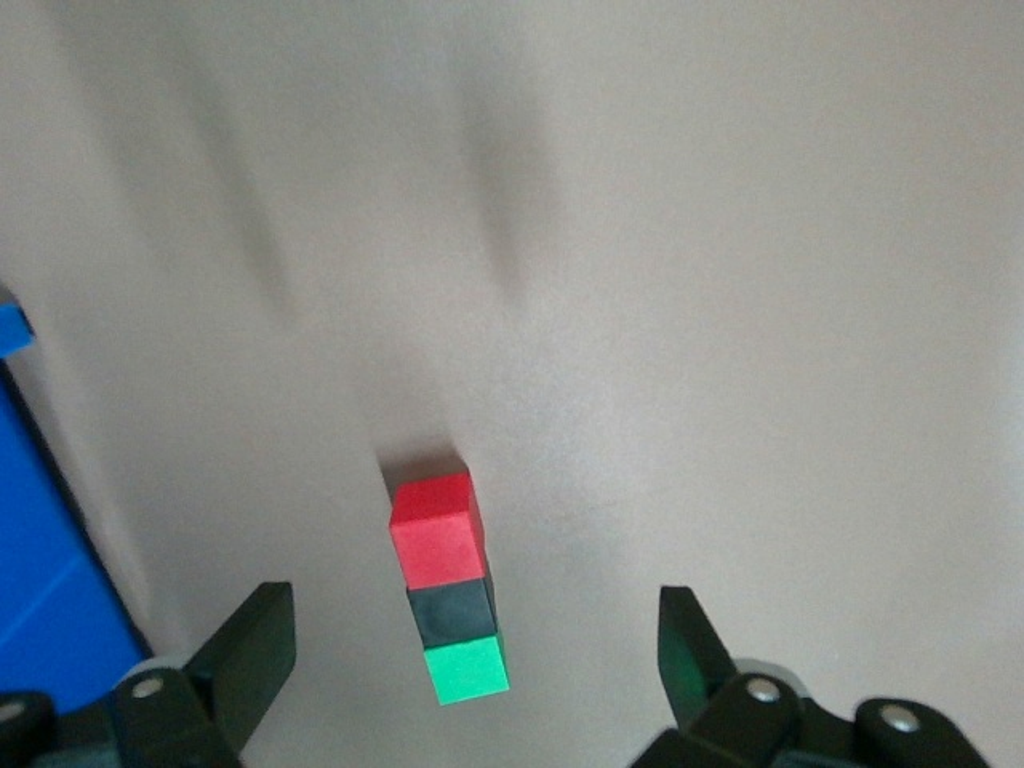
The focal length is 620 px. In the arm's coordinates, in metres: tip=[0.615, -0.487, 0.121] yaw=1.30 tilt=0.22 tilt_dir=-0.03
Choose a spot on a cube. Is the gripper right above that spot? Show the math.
Cube: at (442, 543)
Where the gripper would land: (478, 459)
Error right in the image ≈ -0.014 m
Error up in the image ≈ -0.013 m
Image right, in the arm's axes = (cos(yaw), sin(yaw)) = (cos(1.30), sin(1.30)) = (0.267, 0.964)
Image up, in the arm's axes = (-sin(yaw), cos(yaw)) = (-0.964, 0.267)
Move = error right * image right + error up * image up = -0.014 * (0.267, 0.964) + (-0.013) * (-0.964, 0.267) = (0.009, -0.017) m
Goal = tip + move = (0.615, -0.487) + (0.009, -0.017) = (0.624, -0.504) m
Distance to move = sqrt(0.009^2 + (-0.017)^2) = 0.019 m
Lined up (within 0.02 m)? 0.019 < 0.02, so yes
